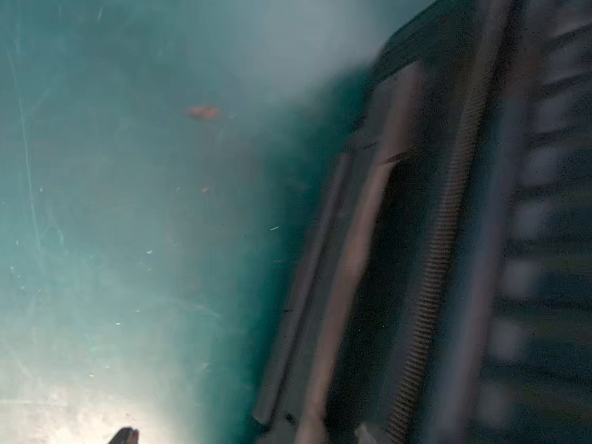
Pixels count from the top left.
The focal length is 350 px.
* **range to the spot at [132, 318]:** 19 centimeters
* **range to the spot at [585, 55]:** 15 centimeters
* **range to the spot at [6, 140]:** 16 centimeters
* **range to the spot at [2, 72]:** 16 centimeters
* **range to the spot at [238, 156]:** 23 centimeters
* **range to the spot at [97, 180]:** 18 centimeters
